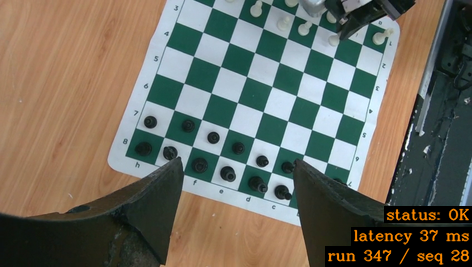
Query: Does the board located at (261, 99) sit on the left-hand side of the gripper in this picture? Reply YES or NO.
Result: NO
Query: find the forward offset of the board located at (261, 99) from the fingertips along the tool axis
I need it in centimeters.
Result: Along the tool axis, the board located at (261, 99) sits beyond the tool tip by 16.4 cm.
